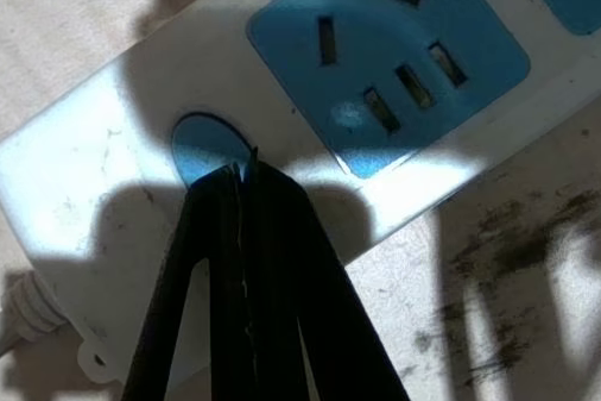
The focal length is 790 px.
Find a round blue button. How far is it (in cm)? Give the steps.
Pixel: (202, 142)
Opposite edges: (172, 155), (241, 135)
Size in pixels = √((241 − 172)² + (155 − 135)²) = 72 px
Real size ≈ 1.3 cm
Depth = focal length × real size ÷ size in pixels = 790 × 1.3 ÷ 72 = 14.3 cm
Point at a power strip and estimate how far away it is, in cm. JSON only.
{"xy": [80, 164], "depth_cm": 14.6}
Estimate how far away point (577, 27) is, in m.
0.15
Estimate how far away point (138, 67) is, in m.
0.15
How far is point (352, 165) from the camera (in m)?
0.15
